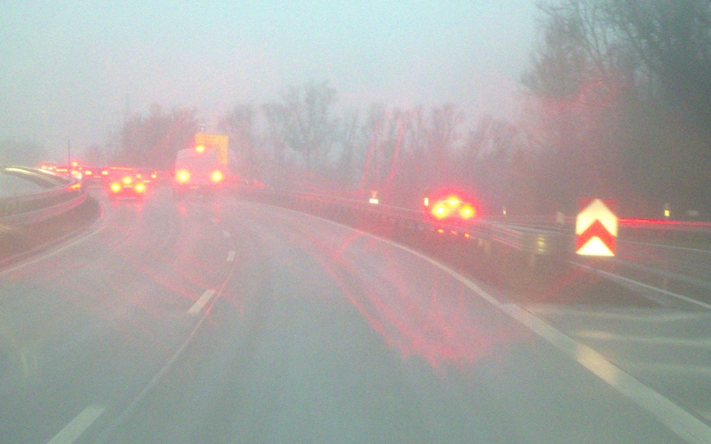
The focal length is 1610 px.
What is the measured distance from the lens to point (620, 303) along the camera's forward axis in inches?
826

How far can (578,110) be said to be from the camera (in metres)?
21.0

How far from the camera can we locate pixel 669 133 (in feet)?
68.5

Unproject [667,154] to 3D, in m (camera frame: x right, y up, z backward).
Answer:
(4.08, 0.87, -20.90)

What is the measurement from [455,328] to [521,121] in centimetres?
286

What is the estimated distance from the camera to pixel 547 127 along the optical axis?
21.1 metres

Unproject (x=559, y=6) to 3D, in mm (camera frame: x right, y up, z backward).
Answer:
(2668, 2795, -20906)

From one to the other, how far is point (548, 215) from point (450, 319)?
1.87 meters

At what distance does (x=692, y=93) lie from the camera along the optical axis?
20.8 meters

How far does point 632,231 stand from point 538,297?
1501 mm

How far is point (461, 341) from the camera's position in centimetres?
2112

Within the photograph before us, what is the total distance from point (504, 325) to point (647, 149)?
2.95m

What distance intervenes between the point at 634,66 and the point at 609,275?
2.74 m

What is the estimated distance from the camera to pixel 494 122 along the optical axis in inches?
831

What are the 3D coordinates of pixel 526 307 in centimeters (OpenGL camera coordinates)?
(225, -112, -2106)

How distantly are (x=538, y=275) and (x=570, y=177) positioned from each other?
1.36 meters

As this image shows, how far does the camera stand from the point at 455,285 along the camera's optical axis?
69.5 ft

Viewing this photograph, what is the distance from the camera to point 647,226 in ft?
68.8
